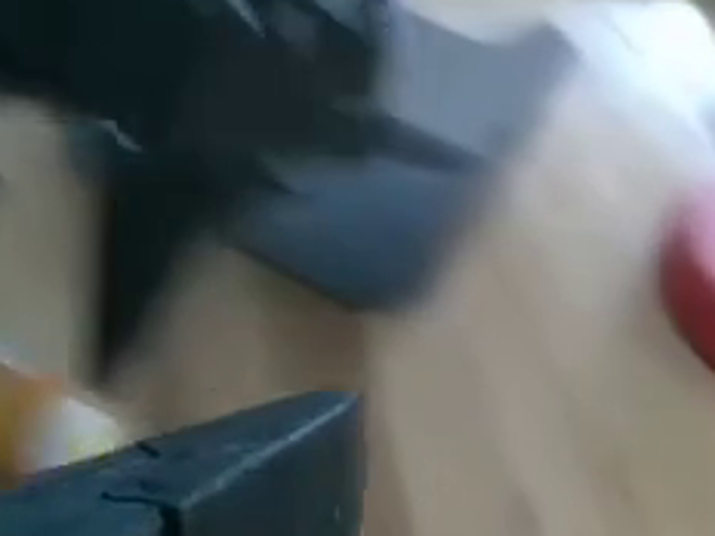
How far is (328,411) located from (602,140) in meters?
0.45

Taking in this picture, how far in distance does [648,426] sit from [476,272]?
0.10 metres

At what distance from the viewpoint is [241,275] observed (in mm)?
408

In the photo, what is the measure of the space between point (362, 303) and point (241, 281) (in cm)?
4.8

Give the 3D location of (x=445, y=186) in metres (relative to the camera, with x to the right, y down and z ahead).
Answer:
(0.042, -0.038, 0.460)

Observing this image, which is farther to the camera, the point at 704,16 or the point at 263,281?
the point at 704,16

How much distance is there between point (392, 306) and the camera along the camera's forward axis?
1.344 ft

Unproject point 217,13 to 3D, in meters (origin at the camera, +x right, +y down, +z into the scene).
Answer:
(-0.028, -0.052, 0.207)

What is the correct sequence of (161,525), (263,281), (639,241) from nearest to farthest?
(161,525), (263,281), (639,241)

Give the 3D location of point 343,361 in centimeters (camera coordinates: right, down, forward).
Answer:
(-0.4, 3.5, 38.5)

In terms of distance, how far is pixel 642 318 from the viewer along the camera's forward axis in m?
0.43

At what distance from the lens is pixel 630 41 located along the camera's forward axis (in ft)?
1.98

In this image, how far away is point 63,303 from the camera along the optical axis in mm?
385

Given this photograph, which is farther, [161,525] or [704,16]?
[704,16]

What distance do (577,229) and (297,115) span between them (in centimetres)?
27.0

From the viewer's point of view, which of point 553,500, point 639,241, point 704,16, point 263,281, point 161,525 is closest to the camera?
point 161,525

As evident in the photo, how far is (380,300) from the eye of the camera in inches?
16.14

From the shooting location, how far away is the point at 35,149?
1.450 feet

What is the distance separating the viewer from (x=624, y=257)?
457mm

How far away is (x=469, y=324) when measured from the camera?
41.0cm

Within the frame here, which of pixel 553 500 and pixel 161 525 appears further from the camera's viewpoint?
pixel 553 500

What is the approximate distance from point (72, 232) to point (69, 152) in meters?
0.05

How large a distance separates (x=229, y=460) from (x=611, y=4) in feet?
1.99
